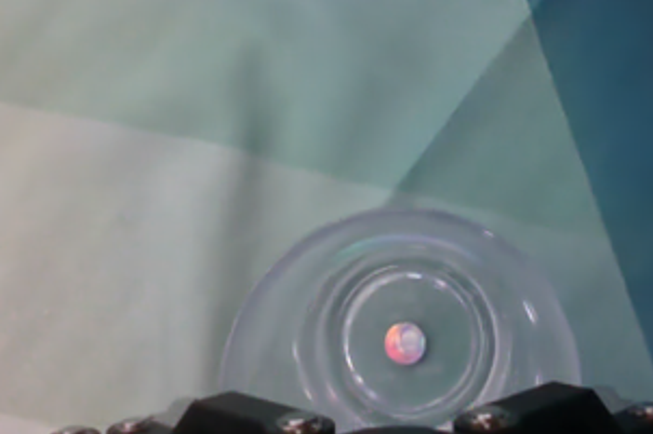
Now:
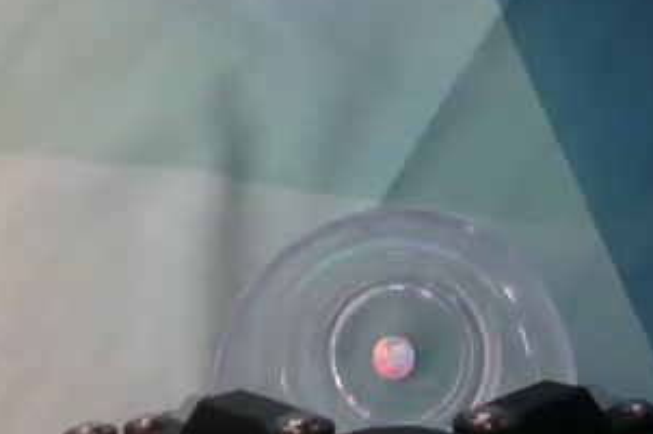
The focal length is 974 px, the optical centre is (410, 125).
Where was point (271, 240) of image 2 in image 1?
[281, 218]
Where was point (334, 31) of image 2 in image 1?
[361, 17]
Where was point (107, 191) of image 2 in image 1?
[125, 155]
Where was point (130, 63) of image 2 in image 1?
[159, 32]
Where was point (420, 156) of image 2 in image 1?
[436, 149]
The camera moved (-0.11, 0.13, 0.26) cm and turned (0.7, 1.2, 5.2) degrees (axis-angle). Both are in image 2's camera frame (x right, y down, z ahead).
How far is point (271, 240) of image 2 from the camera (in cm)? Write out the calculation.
In image 1: (281, 218)
Lens distortion: small
Corrected for the turn = (281, 218) rotated by (-0.7, -1.2, -5.2) degrees = (270, 243)
Shift in y = 243 - 240 = 3 px, too small to triangulate
Depth by eye ≈ 40.1 cm
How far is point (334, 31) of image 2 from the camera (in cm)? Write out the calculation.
In image 1: (361, 17)
Lens distortion: small
Corrected for the turn = (361, 17) rotated by (-0.7, -1.2, -5.2) degrees = (332, 35)
Shift in y = 35 - 31 = 4 px, too small to triangulate
Depth by eye ≈ 41.0 cm
